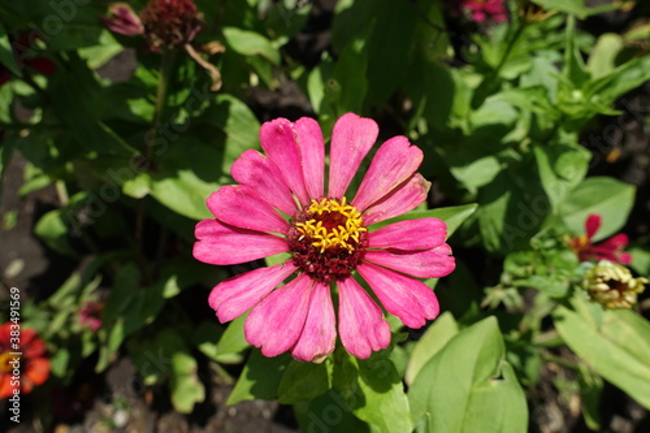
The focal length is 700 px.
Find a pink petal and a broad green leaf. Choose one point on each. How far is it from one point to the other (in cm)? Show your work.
Pink petal: at (233, 243), depth ≈ 18.3 cm
Broad green leaf: at (471, 385), depth ≈ 22.3 cm
Offset in the image plane ≈ 8.4 cm
Depth offset = 22.3 − 18.3 = 4.0 cm
Total distance = √(offset in the image plane² + depth offset²) = √(8.4² + 4.0²) = 9.3 cm
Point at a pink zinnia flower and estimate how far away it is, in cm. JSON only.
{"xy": [324, 241], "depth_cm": 19.0}
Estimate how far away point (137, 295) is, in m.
0.29
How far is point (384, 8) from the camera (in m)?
0.27
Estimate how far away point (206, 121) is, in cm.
25.1
